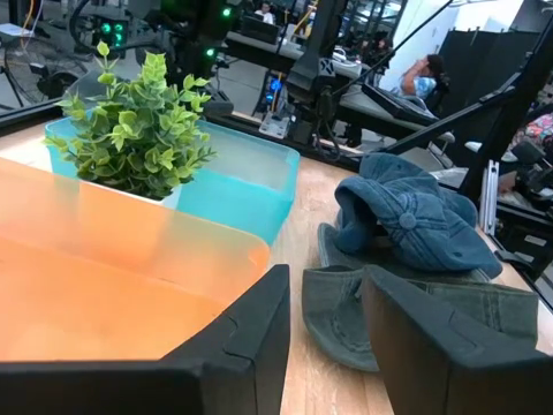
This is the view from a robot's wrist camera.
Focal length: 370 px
Prompt: what is distance of the teal bin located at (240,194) to the camera
A. 6.6 inches B. 13.8 inches
Response: B. 13.8 inches

Prompt: Please say if the teal bin is on the left or right of the tool.
A. left B. right
Response: A. left

